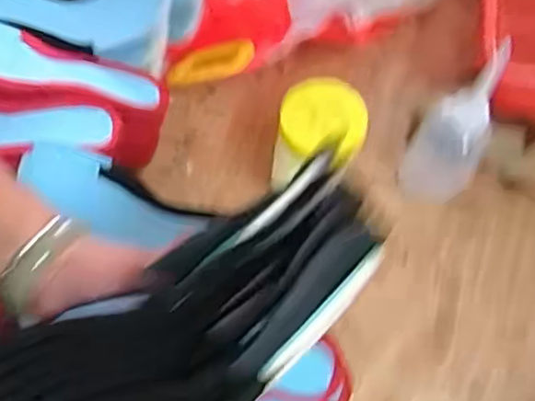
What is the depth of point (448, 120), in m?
0.531
